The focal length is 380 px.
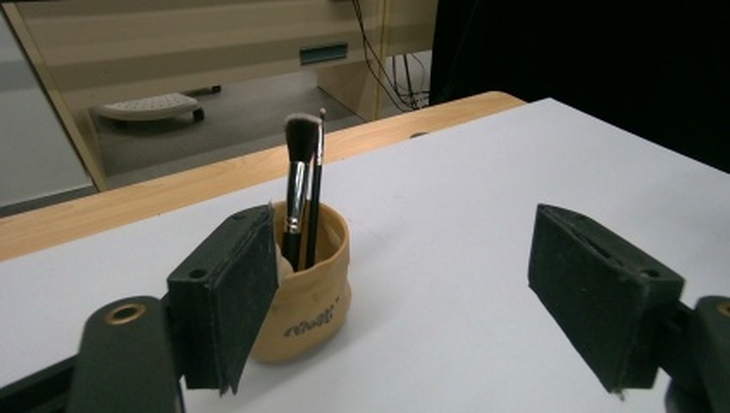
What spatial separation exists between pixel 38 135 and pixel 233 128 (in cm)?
75.8

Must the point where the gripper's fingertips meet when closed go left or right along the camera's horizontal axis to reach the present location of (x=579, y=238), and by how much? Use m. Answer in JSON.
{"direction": "right", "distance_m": 0.037}

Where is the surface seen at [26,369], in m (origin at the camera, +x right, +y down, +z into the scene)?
(-0.214, 0.102, 0.234)

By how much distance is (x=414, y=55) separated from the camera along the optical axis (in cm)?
193.3

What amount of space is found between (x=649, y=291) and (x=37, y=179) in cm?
155.6

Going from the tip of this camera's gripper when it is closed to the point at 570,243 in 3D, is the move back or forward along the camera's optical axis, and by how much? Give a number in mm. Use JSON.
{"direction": "back", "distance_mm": 31}

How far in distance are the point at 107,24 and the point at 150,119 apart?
2.081 feet

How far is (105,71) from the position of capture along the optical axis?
113.9cm

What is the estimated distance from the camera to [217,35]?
124.9 centimetres

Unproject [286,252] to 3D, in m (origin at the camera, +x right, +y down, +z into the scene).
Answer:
(-0.050, 0.029, 0.238)

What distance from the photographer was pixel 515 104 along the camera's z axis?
639 mm

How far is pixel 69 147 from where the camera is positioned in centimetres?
116.9

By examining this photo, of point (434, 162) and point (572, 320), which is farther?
point (434, 162)

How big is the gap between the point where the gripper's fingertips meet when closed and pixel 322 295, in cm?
12.5

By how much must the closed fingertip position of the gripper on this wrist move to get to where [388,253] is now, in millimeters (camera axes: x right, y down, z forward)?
(10, 34, 211)

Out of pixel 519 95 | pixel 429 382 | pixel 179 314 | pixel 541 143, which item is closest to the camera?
pixel 179 314

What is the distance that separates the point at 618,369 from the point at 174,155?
5.673 ft

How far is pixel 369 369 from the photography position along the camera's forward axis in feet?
0.798

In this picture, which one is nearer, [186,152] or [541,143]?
[541,143]

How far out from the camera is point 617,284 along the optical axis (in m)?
0.070

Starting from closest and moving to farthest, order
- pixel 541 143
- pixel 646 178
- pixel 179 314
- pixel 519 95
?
1. pixel 179 314
2. pixel 646 178
3. pixel 541 143
4. pixel 519 95

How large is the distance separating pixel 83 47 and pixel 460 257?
128.0 centimetres

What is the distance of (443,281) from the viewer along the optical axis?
0.995ft

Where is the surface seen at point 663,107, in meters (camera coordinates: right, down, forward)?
(0.854, -0.284, 1.061)

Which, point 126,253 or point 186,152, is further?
point 186,152

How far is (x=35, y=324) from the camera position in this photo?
25.8 cm

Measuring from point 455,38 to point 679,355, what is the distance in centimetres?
157.2
